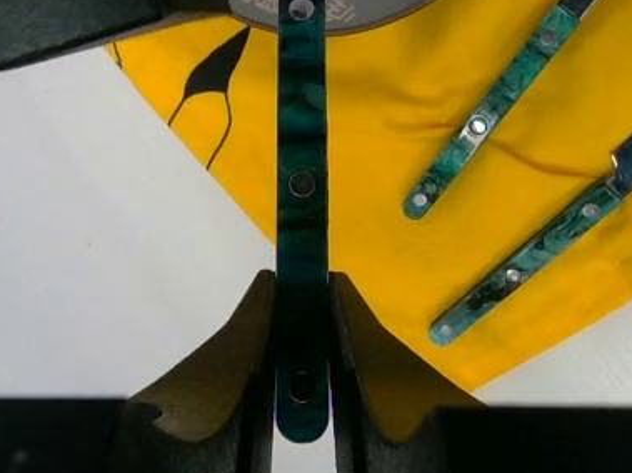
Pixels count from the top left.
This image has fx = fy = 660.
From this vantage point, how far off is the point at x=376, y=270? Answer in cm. around 33.4 centimeters
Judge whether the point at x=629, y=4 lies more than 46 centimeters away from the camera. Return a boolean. false
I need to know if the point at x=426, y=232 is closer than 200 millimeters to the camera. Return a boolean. false
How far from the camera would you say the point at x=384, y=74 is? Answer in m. around 0.293 meters
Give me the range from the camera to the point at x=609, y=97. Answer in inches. around 10.1 inches
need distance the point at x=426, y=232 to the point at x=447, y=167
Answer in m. around 0.036 meters
